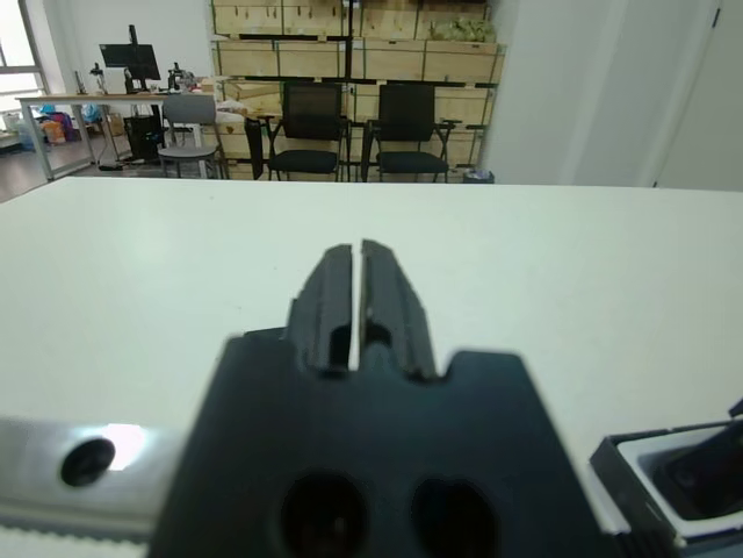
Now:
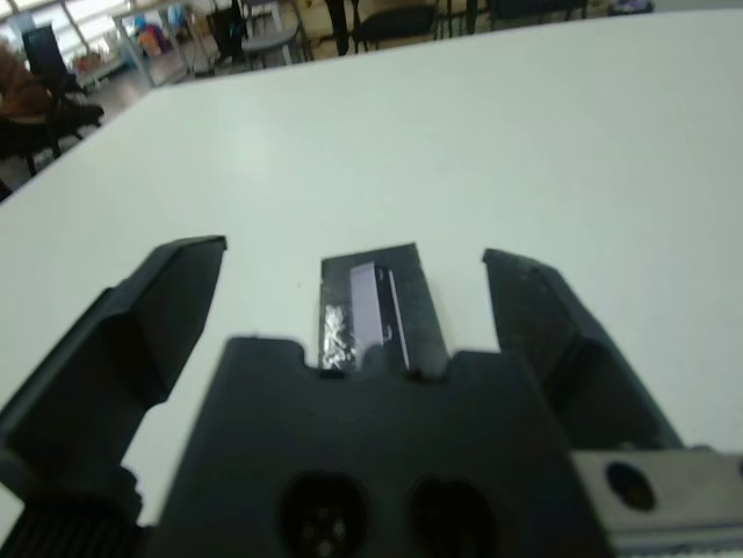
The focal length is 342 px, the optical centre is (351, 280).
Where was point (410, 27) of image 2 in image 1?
[317, 165]
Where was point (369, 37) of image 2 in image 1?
[282, 168]
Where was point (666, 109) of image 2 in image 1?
[498, 247]
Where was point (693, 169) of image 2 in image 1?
[516, 285]
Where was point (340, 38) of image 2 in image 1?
[256, 164]
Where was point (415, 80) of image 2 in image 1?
[327, 207]
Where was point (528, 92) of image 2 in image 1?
[410, 227]
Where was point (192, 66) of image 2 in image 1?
[98, 160]
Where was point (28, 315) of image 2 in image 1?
out of view
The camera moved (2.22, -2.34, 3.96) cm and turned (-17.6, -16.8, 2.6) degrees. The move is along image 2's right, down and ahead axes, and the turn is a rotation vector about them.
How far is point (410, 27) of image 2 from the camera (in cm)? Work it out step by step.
Same point in image 1: (317, 165)
Lens distortion: small
With the camera's turn undone = (317, 165) rotated by (17.6, 16.8, -2.6) degrees = (413, 26)
Parallax in x = 413 - 410 = 3 px, too small to triangulate
Depth by eye ≈ 191.9 cm
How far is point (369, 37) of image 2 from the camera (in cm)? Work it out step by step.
Same point in image 1: (282, 168)
Lens distortion: small
With the camera's turn undone = (282, 168) rotated by (17.6, 16.8, -2.6) degrees = (373, 39)
Parallax in x = 373 - 369 = 4 px, too small to triangulate
Depth by eye ≈ 202.2 cm
